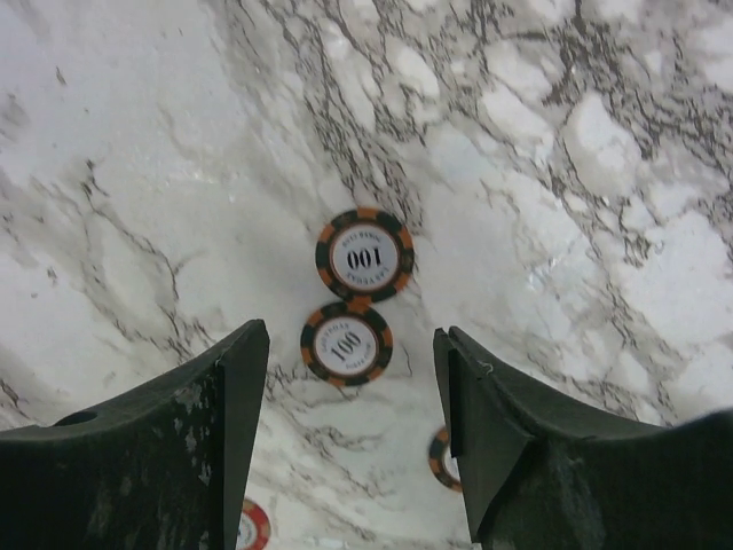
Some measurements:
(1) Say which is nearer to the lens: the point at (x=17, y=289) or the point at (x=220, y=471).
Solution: The point at (x=220, y=471)
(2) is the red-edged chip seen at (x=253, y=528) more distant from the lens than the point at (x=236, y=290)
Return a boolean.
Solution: True
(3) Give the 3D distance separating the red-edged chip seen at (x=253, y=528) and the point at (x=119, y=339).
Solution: Approx. 4.6 inches
